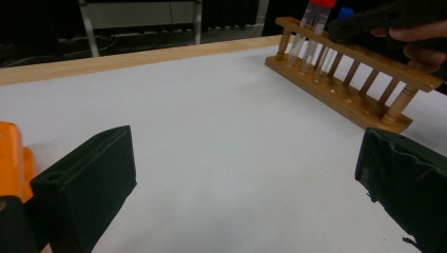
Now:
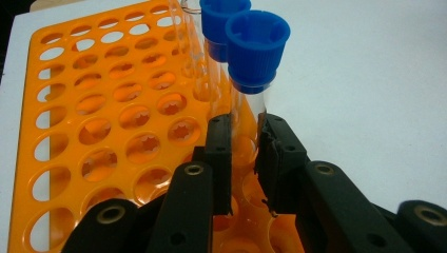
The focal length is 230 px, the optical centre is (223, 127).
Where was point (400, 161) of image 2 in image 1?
out of view
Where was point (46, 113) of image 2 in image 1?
out of view
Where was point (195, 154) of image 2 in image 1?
on the gripper
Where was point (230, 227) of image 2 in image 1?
out of view
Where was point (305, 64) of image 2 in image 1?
[172, 190]
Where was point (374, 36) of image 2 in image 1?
[249, 152]
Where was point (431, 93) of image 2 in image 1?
[290, 224]
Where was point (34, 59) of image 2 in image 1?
out of view
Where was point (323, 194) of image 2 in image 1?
on the gripper
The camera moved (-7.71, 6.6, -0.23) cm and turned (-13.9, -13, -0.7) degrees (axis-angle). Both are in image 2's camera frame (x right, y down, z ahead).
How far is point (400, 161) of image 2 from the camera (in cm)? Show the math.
Same point in image 1: out of view, so can't triangulate
Estimated depth ≈ 15.9 cm
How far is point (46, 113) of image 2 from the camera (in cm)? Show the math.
Same point in image 1: out of view, so can't triangulate
Estimated depth ≈ 13.8 cm
